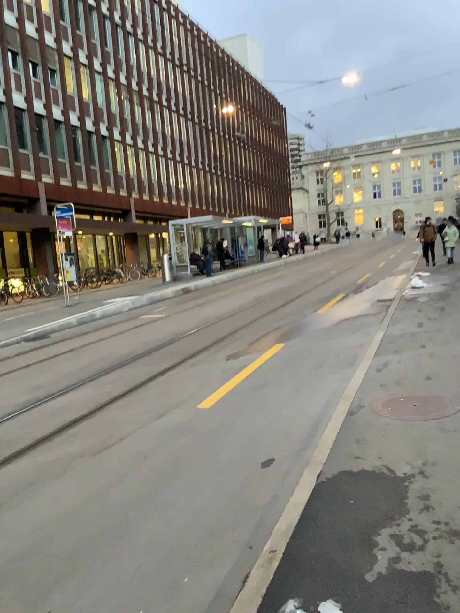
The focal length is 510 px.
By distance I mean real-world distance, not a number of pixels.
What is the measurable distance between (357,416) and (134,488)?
193 centimetres

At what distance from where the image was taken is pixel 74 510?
3482mm

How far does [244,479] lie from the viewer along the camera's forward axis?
3.66 metres

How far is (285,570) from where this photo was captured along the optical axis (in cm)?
247

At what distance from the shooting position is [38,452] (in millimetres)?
4527

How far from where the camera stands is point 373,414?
4.36m

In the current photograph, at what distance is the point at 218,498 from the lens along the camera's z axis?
3424mm

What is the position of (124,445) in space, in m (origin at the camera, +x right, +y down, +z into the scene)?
(-0.93, 1.30, 4.56)

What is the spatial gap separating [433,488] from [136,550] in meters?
1.77

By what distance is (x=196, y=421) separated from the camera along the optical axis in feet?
16.3

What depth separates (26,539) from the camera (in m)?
3.16

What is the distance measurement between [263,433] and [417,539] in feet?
6.61

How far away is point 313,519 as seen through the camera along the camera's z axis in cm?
288

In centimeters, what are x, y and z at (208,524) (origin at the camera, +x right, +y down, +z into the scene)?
(-12, 137, 311)

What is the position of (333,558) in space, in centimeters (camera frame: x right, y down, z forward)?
(51, 125, 248)
